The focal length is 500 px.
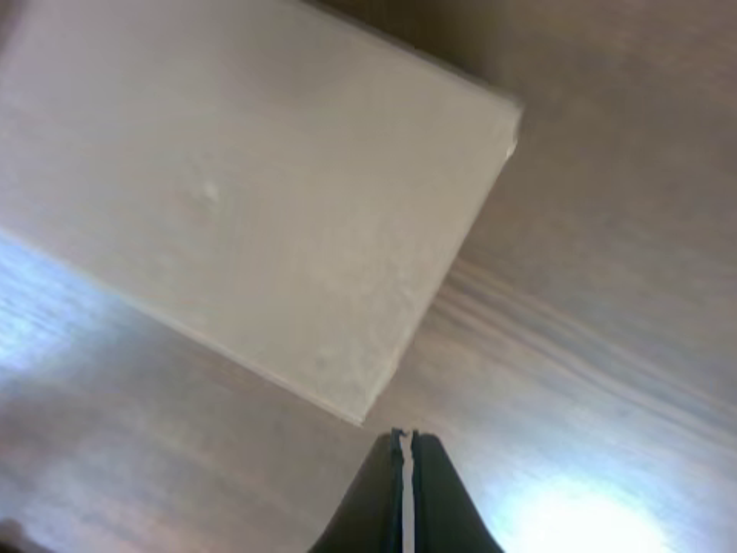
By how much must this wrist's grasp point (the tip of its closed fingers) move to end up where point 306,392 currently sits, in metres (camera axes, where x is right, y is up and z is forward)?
(-0.034, -0.015, 0.122)

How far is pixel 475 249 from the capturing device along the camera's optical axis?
0.965ft

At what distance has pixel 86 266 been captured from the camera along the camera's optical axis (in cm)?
22.4

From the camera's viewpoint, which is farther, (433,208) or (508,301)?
(508,301)

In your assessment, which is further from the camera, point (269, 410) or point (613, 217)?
point (269, 410)

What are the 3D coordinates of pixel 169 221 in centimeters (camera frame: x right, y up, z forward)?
(-8.3, 2.3, 21.6)

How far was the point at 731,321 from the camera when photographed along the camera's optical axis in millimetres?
269

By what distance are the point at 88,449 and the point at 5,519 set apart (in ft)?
0.317

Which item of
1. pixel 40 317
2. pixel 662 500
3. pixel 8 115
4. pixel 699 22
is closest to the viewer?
pixel 8 115

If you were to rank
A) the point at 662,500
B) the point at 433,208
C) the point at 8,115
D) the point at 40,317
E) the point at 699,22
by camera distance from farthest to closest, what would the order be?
the point at 40,317 → the point at 662,500 → the point at 699,22 → the point at 8,115 → the point at 433,208

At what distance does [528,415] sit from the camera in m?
0.301

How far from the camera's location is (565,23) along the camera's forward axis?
0.267m

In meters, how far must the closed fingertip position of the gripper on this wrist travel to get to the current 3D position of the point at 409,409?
0.228

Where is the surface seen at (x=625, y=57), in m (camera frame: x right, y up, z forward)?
(0.142, 0.121, 0.262)

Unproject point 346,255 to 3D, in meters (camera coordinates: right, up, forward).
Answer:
(-0.008, 0.009, 0.205)

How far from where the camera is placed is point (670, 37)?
0.256 meters

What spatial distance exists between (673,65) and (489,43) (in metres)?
0.102

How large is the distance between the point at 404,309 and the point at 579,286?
0.448 feet

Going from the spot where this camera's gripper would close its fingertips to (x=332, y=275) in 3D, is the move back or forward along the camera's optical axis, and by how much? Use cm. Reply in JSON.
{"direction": "forward", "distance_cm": 11.3}

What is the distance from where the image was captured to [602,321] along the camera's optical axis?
0.284m

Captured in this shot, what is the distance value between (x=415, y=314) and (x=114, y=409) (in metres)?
0.265

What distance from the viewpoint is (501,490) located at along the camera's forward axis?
0.311 m

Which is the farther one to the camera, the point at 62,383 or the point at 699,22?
the point at 62,383

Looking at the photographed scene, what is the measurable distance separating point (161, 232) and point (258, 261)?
0.044 m

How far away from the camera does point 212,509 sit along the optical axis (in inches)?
14.11

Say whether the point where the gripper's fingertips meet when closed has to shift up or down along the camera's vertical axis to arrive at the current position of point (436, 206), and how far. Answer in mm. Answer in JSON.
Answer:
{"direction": "up", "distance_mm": 62}

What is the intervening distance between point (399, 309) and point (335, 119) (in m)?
0.080
